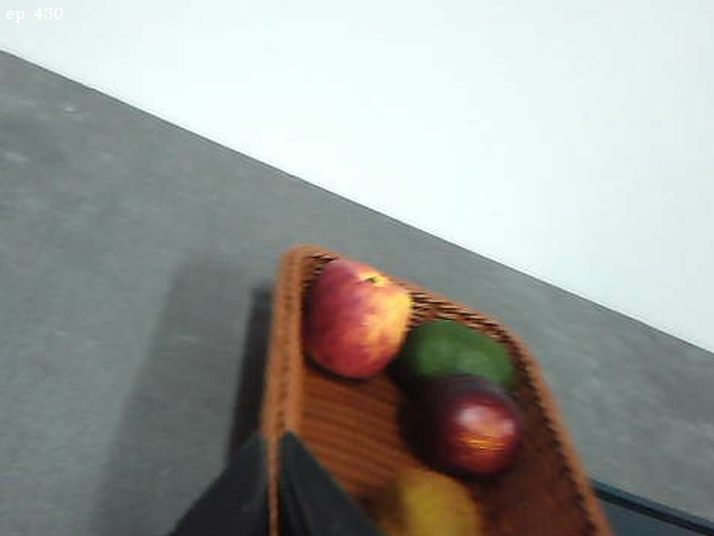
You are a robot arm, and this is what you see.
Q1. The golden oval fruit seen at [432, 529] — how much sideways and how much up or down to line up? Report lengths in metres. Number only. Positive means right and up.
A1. [0.070, -0.138]

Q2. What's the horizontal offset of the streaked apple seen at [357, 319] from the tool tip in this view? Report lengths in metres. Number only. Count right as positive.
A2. 0.050

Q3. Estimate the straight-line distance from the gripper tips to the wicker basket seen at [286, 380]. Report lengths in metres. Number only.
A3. 0.228

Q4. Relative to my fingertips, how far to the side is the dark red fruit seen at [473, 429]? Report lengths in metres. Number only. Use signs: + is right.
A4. 0.113

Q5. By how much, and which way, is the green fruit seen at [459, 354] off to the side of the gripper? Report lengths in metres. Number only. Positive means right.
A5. 0.121

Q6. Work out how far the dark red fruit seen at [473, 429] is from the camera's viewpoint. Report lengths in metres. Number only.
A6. 0.394

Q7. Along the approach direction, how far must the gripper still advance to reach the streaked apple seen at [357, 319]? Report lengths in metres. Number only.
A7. 0.285

